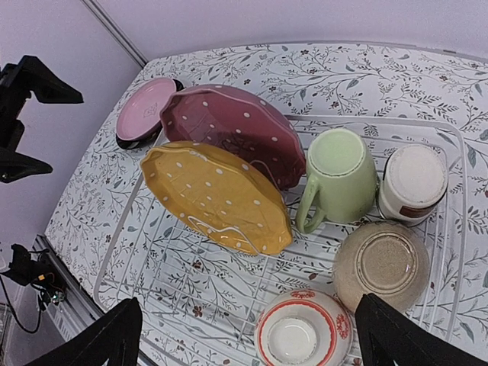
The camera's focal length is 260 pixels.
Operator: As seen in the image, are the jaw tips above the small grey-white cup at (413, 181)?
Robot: no
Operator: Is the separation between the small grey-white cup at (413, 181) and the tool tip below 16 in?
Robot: yes
